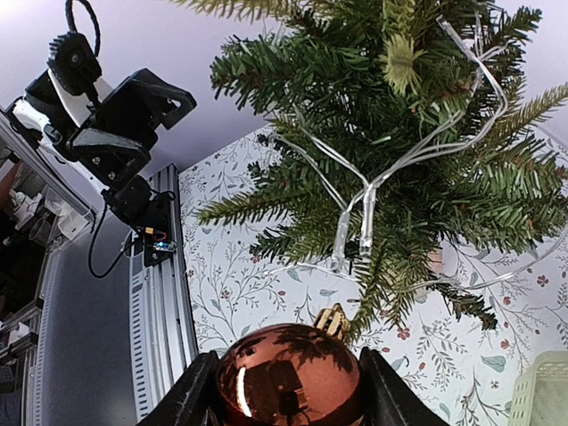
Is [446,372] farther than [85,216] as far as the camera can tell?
No

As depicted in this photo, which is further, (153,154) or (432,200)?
(153,154)

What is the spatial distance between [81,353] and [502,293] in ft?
2.443

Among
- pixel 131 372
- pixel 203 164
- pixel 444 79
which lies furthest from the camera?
pixel 203 164

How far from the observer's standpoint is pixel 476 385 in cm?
25.7

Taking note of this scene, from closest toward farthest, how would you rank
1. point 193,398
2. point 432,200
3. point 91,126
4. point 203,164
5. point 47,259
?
point 193,398 → point 432,200 → point 91,126 → point 203,164 → point 47,259

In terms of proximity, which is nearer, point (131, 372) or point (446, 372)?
point (446, 372)

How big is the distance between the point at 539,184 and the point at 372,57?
10.8 cm

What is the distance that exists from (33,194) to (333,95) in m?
1.546

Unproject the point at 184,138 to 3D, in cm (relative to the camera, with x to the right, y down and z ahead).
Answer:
(-26.1, -19.4, 75.0)

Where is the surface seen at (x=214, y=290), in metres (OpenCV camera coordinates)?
(-0.113, 0.126, 0.477)

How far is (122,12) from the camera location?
48.7cm

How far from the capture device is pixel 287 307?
41.2 centimetres

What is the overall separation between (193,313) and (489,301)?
43.2 cm

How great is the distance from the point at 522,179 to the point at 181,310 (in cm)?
49.3

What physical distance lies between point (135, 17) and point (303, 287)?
633mm

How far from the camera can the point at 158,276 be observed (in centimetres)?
53.9

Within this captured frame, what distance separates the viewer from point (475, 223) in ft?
0.451

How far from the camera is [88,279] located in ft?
2.042

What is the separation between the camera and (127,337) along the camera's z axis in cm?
47.6

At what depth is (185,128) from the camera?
732mm

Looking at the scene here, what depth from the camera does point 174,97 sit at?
22.8 centimetres

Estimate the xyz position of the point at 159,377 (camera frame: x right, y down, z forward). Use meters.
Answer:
(-0.197, 0.260, 0.406)
